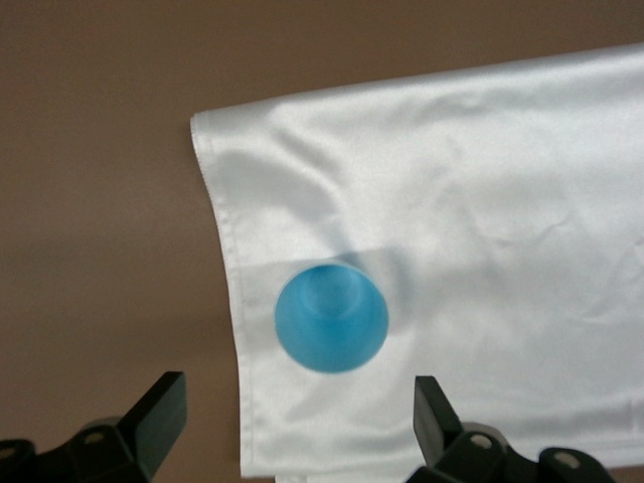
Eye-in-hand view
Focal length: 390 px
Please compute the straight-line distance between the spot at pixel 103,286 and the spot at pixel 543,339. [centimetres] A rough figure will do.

39 centimetres

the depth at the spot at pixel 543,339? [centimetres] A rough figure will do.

34 centimetres

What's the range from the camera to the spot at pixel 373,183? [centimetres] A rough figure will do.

32 centimetres

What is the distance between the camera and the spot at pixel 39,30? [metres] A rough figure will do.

0.32 metres

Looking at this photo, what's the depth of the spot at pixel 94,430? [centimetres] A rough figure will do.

11 centimetres

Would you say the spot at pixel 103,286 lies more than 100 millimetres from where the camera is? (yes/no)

Yes

